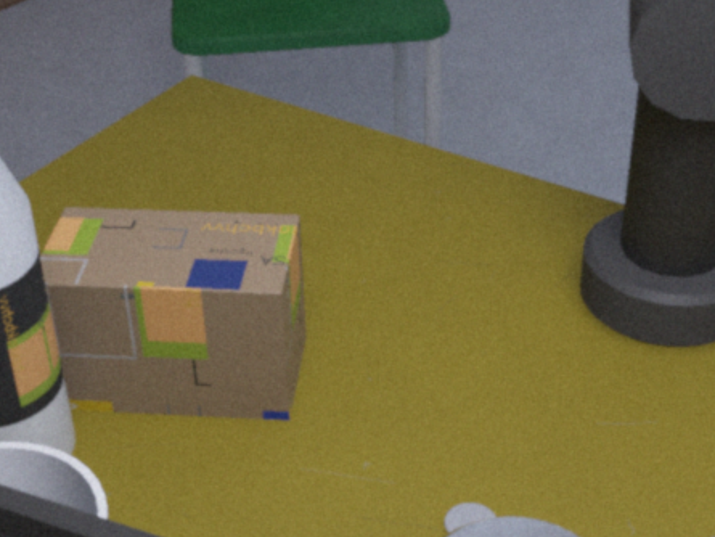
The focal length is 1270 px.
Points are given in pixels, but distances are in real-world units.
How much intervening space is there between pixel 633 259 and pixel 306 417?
19.8 cm

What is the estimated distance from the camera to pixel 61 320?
0.618m

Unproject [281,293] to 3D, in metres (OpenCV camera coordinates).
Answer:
(-0.036, 0.012, 0.599)

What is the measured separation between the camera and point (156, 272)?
61.1cm

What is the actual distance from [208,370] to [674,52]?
0.271m

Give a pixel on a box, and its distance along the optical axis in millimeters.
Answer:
(177,311), 608 millimeters

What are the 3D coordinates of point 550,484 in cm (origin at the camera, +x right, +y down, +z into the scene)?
(9.1, 10.2, 60.5)

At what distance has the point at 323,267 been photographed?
75.1 centimetres

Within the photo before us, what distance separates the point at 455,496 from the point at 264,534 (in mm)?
91

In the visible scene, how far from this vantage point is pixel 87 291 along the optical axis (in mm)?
606

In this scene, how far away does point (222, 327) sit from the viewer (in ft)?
2.006

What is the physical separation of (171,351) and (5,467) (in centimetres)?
15.8

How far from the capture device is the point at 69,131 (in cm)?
264.1

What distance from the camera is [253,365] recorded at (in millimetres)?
624

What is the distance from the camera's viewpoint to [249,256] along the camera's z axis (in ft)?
2.036
